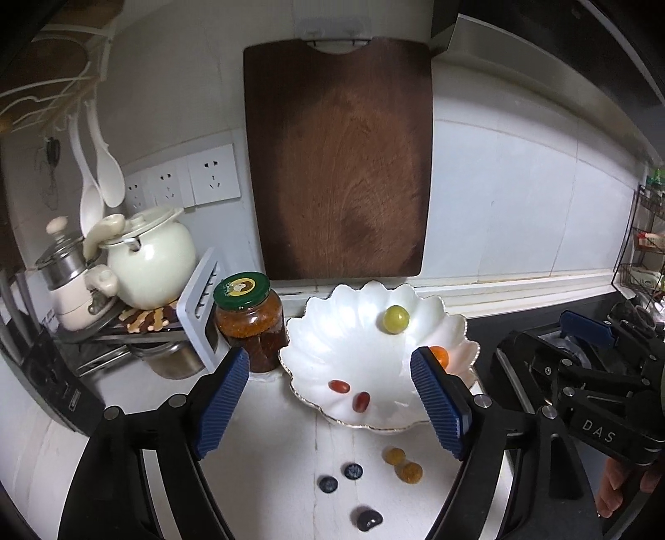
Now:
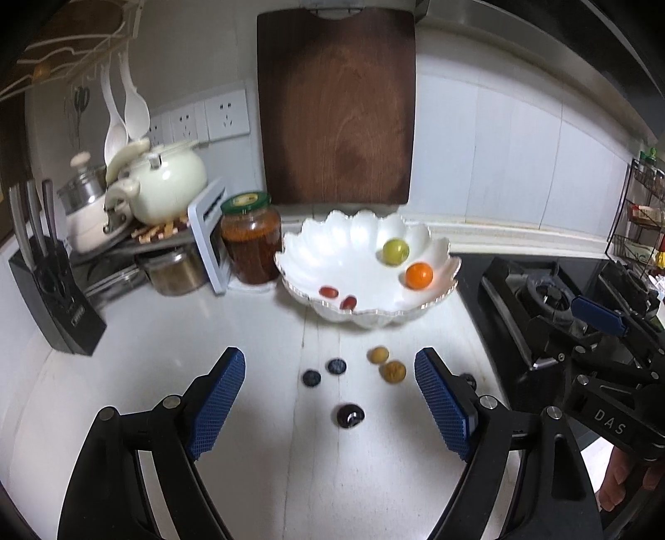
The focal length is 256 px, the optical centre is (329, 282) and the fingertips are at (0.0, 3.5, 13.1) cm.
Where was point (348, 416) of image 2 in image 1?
[367, 522]
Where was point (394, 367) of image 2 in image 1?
[411, 471]
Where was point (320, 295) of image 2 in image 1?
[331, 390]
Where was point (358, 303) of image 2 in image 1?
[372, 399]
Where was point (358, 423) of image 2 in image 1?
[378, 525]
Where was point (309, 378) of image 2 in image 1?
[326, 486]
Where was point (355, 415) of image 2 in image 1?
[374, 521]
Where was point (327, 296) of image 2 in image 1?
[338, 392]
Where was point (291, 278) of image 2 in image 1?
[298, 376]
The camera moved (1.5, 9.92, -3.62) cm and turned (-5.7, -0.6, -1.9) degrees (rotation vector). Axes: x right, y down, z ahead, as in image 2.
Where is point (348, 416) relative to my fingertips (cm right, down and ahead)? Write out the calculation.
Same point in image 1: (367, 522)
Lens distortion: too large to triangulate
Depth ~ 23.3 cm
Right of the camera ~ 2.0 cm
Down from the camera ~ 13.6 cm
Offset = (right, down, depth) - fingertips = (2.0, 13.6, 23.3) - (0.0, 3.5, 13.1) = (2.0, 10.1, 10.2) cm
Would the fingertips close on that exact spot? no
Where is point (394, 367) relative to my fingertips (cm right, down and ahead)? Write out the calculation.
Same point in image 1: (411, 471)
Lens distortion: too large to triangulate
Depth ~ 27.5 cm
Right of the camera ~ 7.5 cm
Down from the camera ~ 9.8 cm
Offset = (right, down, depth) - fingertips = (7.5, 9.8, 27.5) - (0.0, 3.5, 13.1) = (7.5, 6.3, 14.4) cm
Would the fingertips close on that exact spot? no
